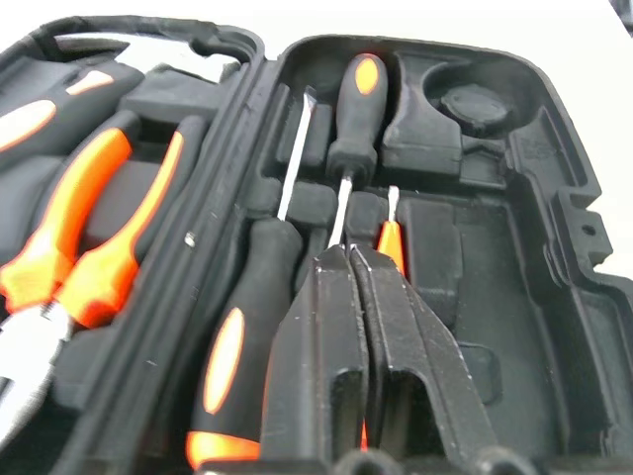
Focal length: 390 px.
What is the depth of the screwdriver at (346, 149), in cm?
16.6
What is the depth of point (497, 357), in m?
0.129
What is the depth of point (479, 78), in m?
0.208
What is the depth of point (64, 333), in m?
0.114
